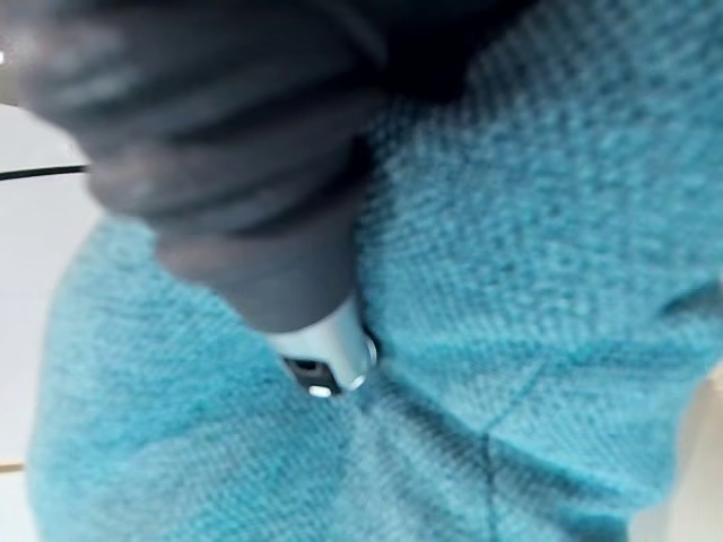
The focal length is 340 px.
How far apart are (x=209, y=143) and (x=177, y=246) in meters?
0.02

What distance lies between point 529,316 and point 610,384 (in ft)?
0.09

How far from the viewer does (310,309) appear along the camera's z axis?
0.248 feet

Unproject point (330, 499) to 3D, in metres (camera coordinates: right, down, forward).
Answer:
(-0.006, 0.063, 0.099)

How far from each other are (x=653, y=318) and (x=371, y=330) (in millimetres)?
63

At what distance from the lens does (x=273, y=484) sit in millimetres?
98

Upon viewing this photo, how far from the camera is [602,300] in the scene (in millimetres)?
71

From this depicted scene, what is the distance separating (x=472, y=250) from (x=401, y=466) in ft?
0.21

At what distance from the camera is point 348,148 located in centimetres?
6.6

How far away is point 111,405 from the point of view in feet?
0.31

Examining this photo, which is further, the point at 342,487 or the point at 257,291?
the point at 342,487

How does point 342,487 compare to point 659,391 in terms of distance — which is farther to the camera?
point 342,487

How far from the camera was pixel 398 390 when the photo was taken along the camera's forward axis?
98 mm

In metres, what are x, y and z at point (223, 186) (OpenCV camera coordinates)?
(-0.020, -0.015, 0.054)

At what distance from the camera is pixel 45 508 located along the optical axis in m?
0.11

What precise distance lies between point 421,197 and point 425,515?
0.08 meters

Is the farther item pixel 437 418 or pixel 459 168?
pixel 437 418

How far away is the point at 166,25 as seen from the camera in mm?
42

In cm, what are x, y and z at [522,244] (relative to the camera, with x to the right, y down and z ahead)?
(3.5, -0.8, 6.9)

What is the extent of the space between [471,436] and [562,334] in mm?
37

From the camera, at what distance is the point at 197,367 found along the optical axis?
0.10m
